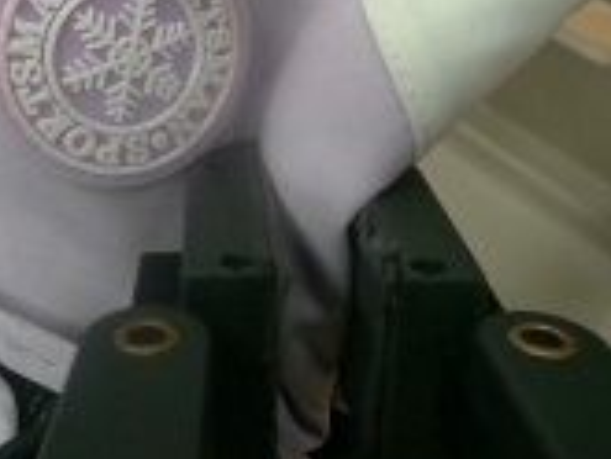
Input: I want to know how far the round snowflake badge at (x=120, y=46) is from the camera. In inches, please. Round it. Answer in JSON.
Output: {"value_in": 3}
Input: Compute the depth of pixel (x=590, y=223) in camera coordinates. In inches, please. Round it. Answer in JSON.
Output: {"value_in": 11}
Input: What depth would a depth sensor at the camera report for pixel (x=398, y=416) in inches? Round it. Answer in JSON.
Output: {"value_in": 3}
Input: How far is the round snowflake badge at (x=120, y=46) away from pixel (x=590, y=223) in inches? Round it. Answer in JSON.
Output: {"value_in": 9}
